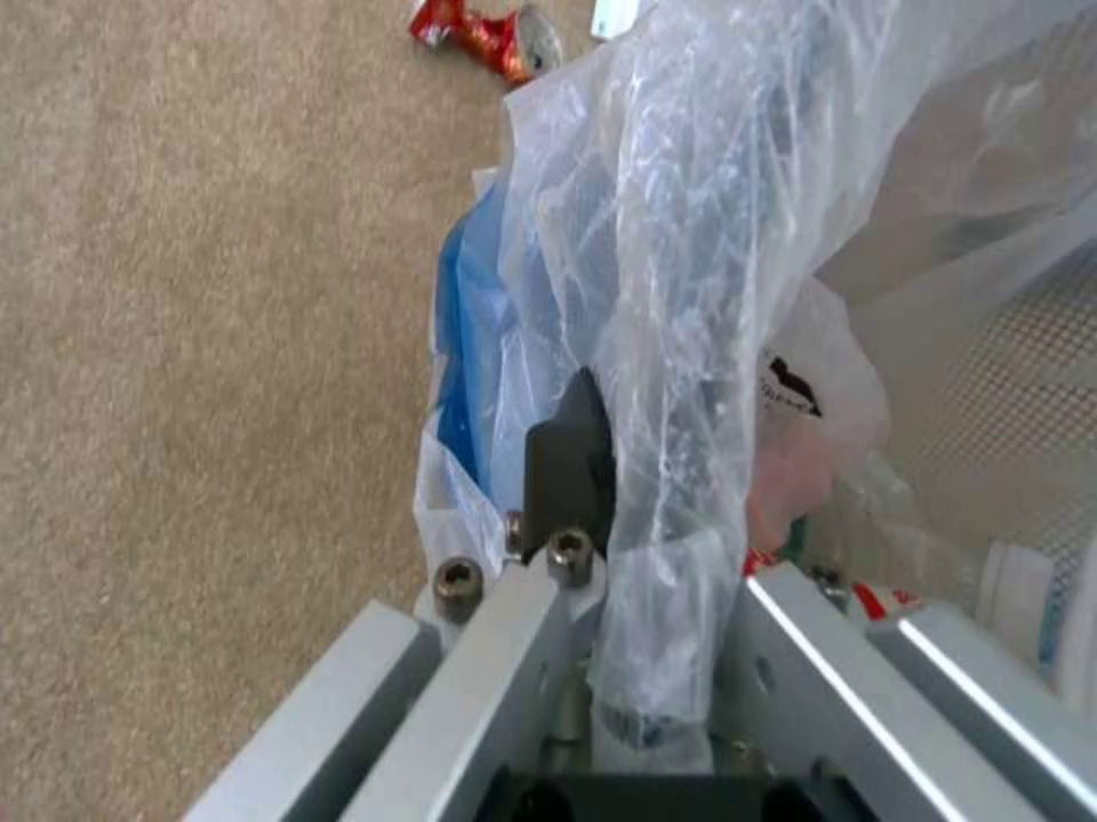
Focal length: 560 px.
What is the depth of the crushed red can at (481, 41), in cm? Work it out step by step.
Actual size ≈ 12.2 cm
Edge pixels: (415, 37), (561, 47)
Size in the image = √((561 - 415)² + (47 - 37)²) = 146 px
Depth = focal length × actual size / size in the image = 560 × 12.2 / 146 = 46.8 cm
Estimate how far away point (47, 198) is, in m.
0.355
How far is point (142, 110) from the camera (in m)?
0.389
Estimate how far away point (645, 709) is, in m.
0.092
